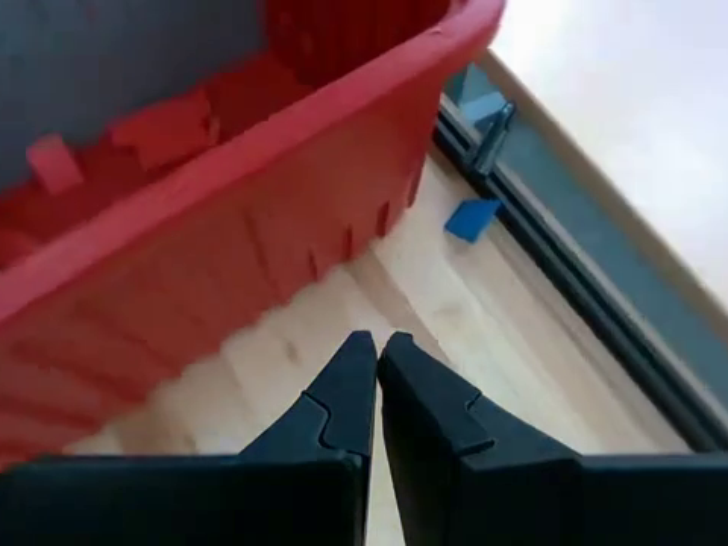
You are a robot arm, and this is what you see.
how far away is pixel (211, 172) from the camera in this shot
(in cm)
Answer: 17.7 cm
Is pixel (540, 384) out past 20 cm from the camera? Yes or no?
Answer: yes
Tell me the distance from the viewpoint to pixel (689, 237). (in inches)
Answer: 14.5 in
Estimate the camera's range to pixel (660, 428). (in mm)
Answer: 353 mm
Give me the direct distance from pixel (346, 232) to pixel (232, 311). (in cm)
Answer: 9.0 cm
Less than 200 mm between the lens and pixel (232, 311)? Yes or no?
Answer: no
